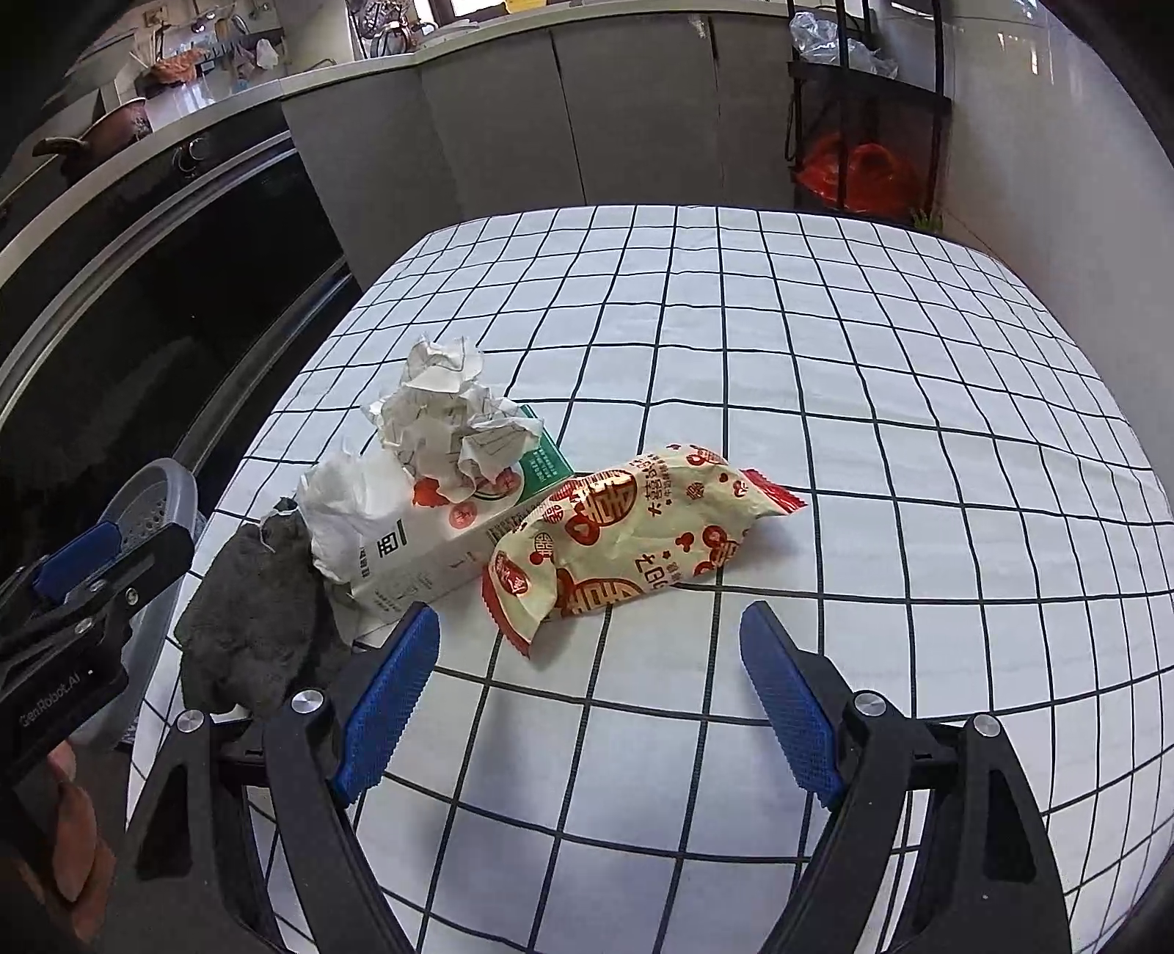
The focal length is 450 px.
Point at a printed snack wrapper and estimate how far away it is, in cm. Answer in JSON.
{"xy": [658, 521], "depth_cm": 14.7}
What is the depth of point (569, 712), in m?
0.139
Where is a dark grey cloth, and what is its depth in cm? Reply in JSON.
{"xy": [258, 634], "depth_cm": 12.7}
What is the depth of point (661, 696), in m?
0.138
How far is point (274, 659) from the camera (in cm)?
12.0
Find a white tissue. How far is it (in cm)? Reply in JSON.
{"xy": [442, 422], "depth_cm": 14.3}
